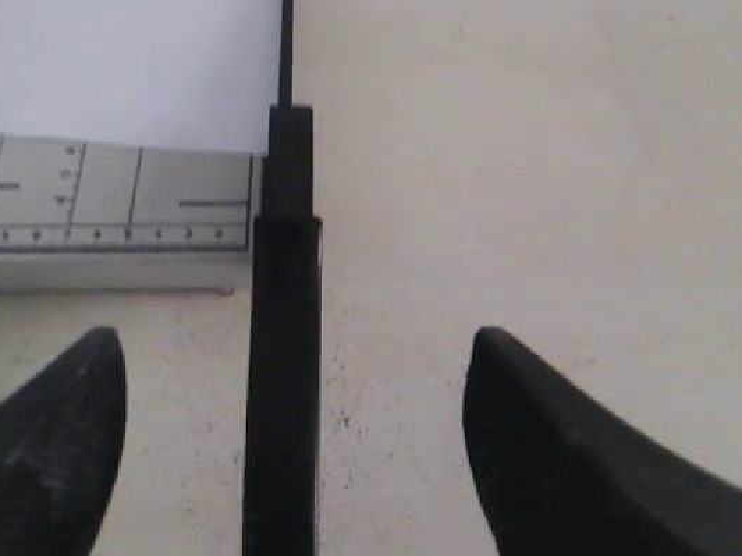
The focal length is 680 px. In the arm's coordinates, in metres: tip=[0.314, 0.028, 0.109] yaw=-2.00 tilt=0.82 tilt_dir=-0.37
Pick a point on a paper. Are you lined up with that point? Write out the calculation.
Paper: pixel (54, 34)
Where the gripper would land if lowered vertically: (306, 417)
Error right in the image ≈ -0.103 m
Error up in the image ≈ 0.152 m
Image right, in the arm's axes = (cos(yaw), sin(yaw)) = (cos(-2.00), sin(-2.00)) = (-0.416, -0.909)
Image up, in the arm's axes = (-sin(yaw), cos(yaw)) = (0.909, -0.416)
Move = error right × image right + error up × image up = -0.103 × (-0.416, -0.909) + 0.152 × (0.909, -0.416) = (0.181, 0.030) m
New position = tip + move = (0.314, 0.028) + (0.181, 0.030) = (0.495, 0.058) m
Distance to move = √(0.181² + 0.030²) = 0.183 m
Lined up (within 0.02 m)? 0.183 ≥ 0.02, so no
